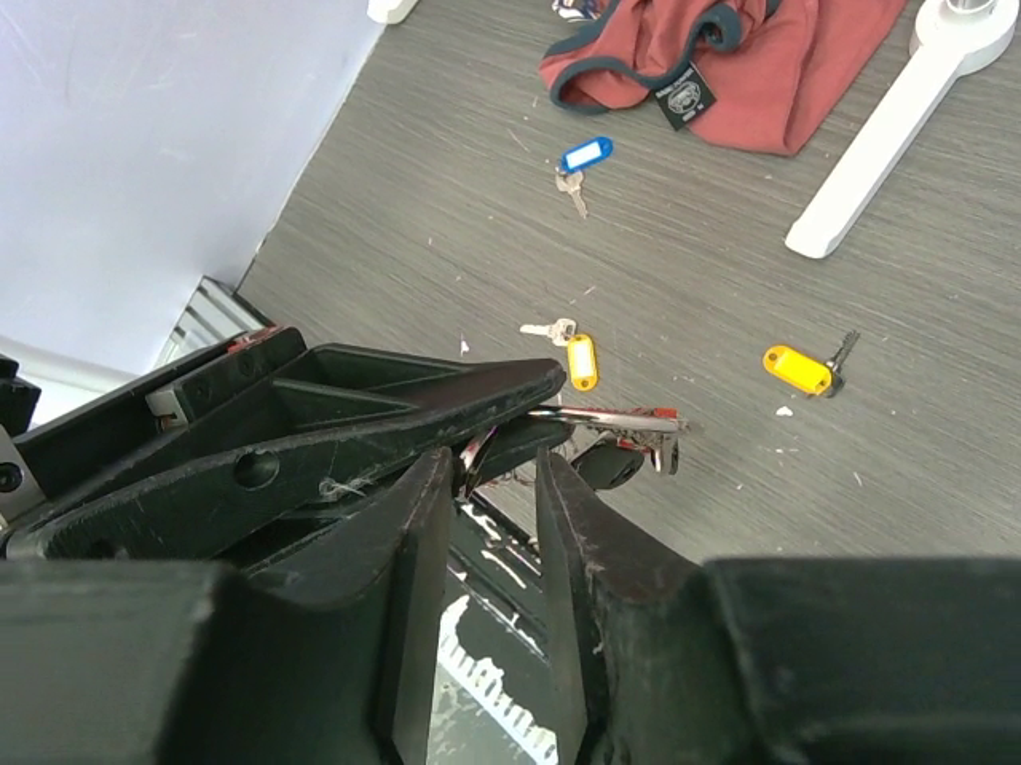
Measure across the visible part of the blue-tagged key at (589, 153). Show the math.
True span ~ 4.8 cm
Opposite edges: (560, 166), (611, 144)
Span in pixels = sqrt((611 - 560)**2 + (166 - 144)**2) = 56 px
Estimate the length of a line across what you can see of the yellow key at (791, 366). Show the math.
True span ~ 4.7 cm
Opposite edges: (767, 354), (829, 385)
Span in pixels = sqrt((829 - 767)**2 + (385 - 354)**2) = 69 px
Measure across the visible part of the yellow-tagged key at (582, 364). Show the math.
True span ~ 4.7 cm
Opposite edges: (580, 335), (584, 390)
Span in pixels = sqrt((584 - 580)**2 + (390 - 335)**2) = 55 px
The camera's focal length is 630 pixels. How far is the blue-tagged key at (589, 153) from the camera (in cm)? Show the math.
Distance = focal length * true span / span in pixels = 630 * 4.8 / 56 = 54.0 cm
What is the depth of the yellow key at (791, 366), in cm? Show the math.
Distance = focal length * true span / span in pixels = 630 * 4.7 / 69 = 42.9 cm
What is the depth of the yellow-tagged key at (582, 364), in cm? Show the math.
Distance = focal length * true span / span in pixels = 630 * 4.7 / 55 = 53.8 cm
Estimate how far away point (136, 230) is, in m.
0.690
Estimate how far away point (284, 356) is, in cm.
18.7
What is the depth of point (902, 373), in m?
0.420
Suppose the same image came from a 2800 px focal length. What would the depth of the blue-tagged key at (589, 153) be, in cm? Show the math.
Distance = focal length * true span / span in pixels = 2800 * 4.8 / 56 = 240.0 cm
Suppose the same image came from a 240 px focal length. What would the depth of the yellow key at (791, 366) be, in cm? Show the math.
Distance = focal length * true span / span in pixels = 240 * 4.7 / 69 = 16.3 cm
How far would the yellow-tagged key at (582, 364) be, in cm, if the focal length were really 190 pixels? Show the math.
Distance = focal length * true span / span in pixels = 190 * 4.7 / 55 = 16.2 cm
